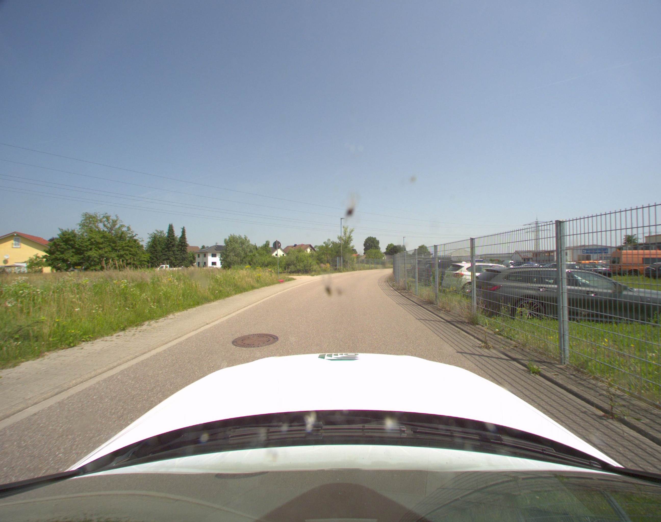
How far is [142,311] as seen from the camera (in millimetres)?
6118

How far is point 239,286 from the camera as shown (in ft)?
37.9

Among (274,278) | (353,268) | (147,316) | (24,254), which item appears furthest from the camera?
(24,254)

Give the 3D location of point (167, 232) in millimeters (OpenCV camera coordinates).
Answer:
(-46436, -7326, 68494)

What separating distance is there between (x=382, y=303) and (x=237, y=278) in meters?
7.51

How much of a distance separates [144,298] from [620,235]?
9367 millimetres

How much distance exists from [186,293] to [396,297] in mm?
7826

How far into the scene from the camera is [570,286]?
350 cm

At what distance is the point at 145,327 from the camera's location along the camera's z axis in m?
5.57

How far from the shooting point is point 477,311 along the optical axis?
598 centimetres

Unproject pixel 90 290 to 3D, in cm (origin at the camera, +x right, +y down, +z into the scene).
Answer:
(-577, 71, 584)

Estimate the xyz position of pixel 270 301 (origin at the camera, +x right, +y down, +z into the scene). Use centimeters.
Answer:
(-240, 155, 915)

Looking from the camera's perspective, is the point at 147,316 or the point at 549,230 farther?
the point at 147,316

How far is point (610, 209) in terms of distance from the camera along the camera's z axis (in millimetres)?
2893

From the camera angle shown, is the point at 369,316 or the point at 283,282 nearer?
the point at 369,316

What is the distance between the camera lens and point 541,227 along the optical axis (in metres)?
3.95

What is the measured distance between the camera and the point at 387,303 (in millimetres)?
8992

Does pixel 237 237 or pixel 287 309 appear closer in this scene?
pixel 287 309

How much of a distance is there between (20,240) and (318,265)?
71797 mm

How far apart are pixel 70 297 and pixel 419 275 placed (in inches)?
424

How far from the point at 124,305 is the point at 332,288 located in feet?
30.6

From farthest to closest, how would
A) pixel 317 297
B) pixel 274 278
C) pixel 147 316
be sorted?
pixel 274 278
pixel 317 297
pixel 147 316

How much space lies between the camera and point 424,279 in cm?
992
